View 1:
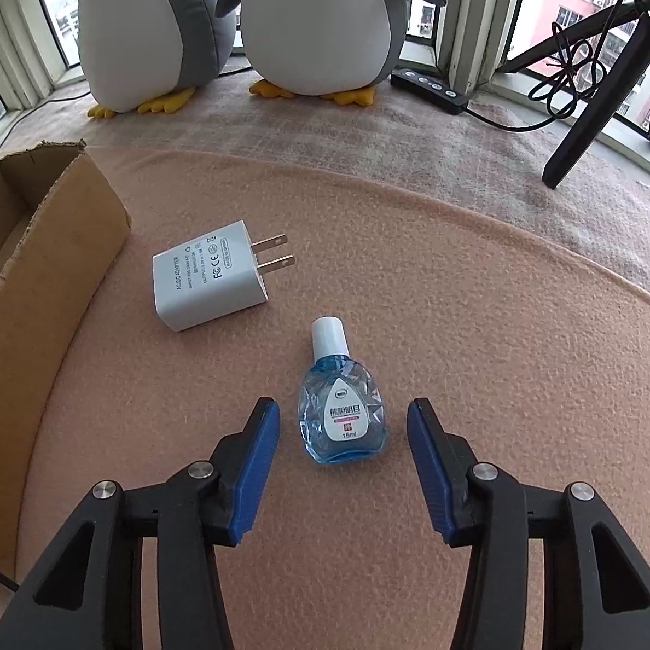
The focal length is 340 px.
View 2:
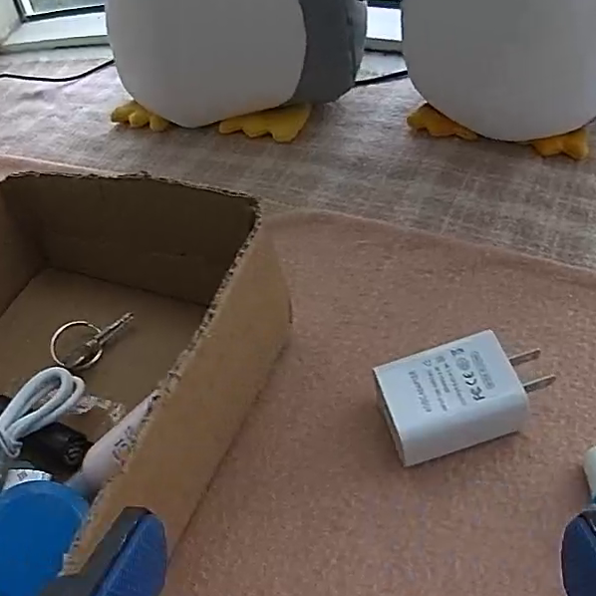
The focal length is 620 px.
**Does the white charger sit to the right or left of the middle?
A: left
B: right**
B

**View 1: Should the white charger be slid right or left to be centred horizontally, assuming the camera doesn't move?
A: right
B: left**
A

